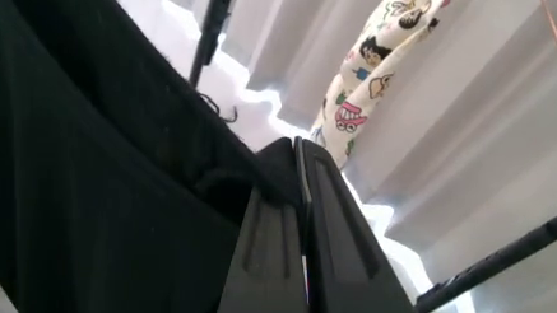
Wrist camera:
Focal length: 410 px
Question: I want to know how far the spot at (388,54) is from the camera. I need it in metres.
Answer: Roughly 0.47 m from the viewpoint.

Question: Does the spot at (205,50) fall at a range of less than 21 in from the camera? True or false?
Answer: false

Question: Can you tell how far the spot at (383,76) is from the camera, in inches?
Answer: Roughly 19 in.

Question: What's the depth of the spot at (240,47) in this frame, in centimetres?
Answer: 157 cm.

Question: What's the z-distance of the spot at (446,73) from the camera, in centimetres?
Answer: Approximately 110 cm.

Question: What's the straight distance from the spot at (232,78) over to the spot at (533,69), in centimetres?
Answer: Approximately 101 cm.

